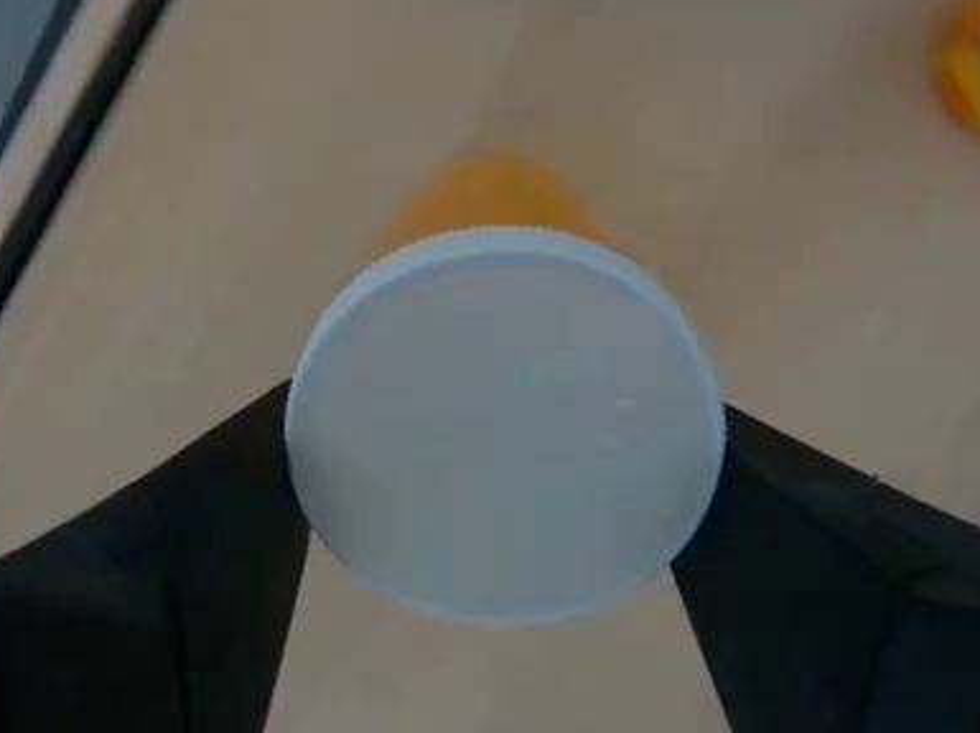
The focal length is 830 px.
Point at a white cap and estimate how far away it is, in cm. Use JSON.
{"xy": [505, 428], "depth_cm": 8.0}
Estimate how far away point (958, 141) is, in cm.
16.2
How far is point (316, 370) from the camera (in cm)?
8.1
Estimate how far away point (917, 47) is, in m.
0.16
